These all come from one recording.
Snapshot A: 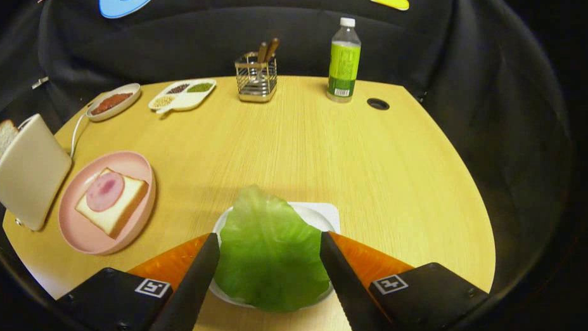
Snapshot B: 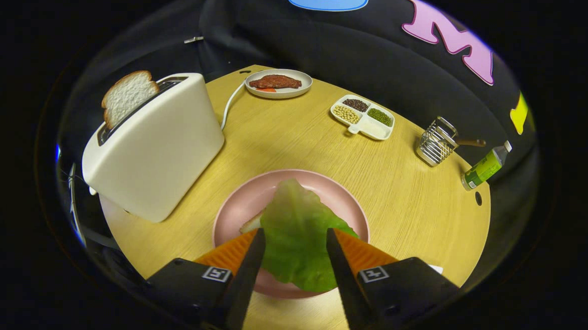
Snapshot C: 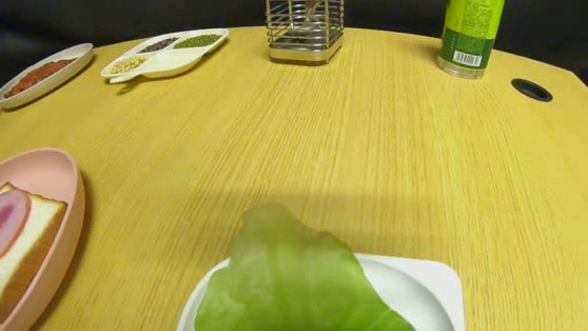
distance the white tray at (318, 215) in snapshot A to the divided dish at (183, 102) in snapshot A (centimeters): 41.4
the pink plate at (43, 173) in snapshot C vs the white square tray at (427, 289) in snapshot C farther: pink plate
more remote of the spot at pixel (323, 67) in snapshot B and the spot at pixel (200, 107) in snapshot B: spot at pixel (323, 67) in snapshot B
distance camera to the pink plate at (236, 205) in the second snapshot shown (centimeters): 20.5
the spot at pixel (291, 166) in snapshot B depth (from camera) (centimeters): 27.7
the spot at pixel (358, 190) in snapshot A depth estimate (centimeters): 26.2
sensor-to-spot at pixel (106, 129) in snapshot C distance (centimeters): 33.8
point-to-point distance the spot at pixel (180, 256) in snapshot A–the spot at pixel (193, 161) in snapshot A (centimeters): 22.5
